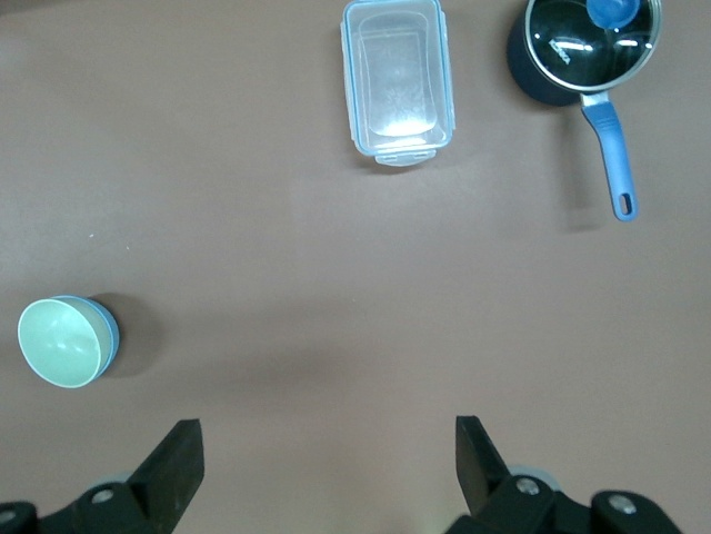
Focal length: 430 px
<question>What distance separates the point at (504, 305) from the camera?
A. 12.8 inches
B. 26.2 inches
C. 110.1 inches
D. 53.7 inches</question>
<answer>B. 26.2 inches</answer>
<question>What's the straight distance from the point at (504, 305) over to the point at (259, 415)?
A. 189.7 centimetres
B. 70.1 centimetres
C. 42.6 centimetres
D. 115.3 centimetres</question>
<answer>C. 42.6 centimetres</answer>
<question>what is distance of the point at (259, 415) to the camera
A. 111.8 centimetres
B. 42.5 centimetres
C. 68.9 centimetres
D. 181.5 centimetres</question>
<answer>C. 68.9 centimetres</answer>
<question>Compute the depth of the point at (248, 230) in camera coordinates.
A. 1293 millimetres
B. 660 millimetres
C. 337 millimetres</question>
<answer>B. 660 millimetres</answer>
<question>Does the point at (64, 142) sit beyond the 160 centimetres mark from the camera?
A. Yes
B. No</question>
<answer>B. No</answer>
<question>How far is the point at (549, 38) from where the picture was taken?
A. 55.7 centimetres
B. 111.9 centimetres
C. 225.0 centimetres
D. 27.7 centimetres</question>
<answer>A. 55.7 centimetres</answer>
